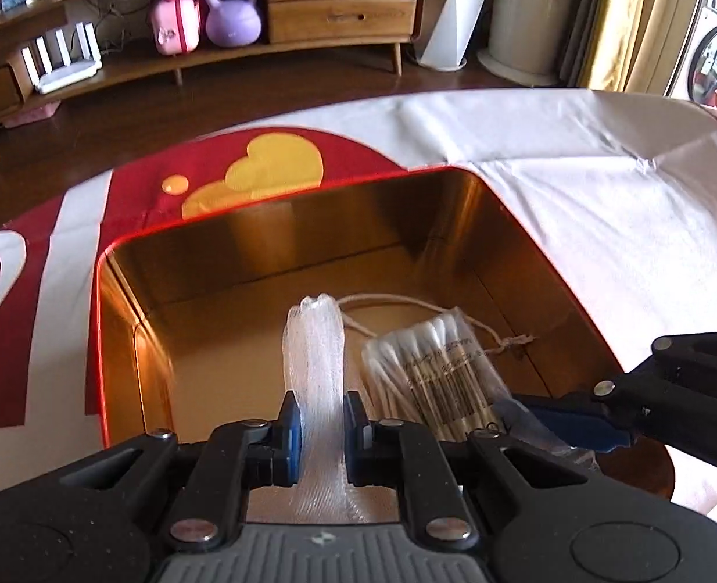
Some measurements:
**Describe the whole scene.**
Black gripper jaws hold a strip of white mesh-like material over an open container with a shiny gold interior, which also holds a clear packet of white-tipped sticks and a white string. A second black gripper reaches in from the right, and the container sits on a red and white cloth with yellow shapes. Behind it are a dark wooden floor, a low wooden cabinet with pink and purple objects, and a white router.

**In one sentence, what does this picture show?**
A close-up view of black grippers handling small white items in a gold-lined container on a covered surface in a home.

**Range to the dark wooden floor at pixel 152,126? Round it. Reply in plain English.**
The dark wooden floor at pixel 152,126 sits about 116 cm away.

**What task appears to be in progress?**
Picking up or placing a white mesh-like item in a tin

